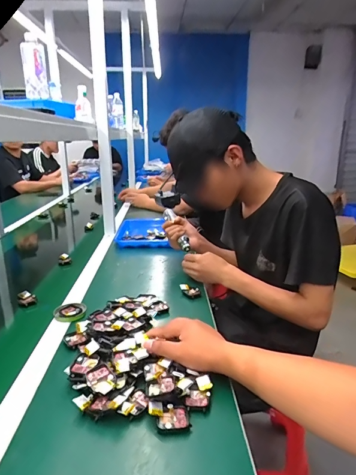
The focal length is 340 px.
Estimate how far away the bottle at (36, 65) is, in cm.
98.6
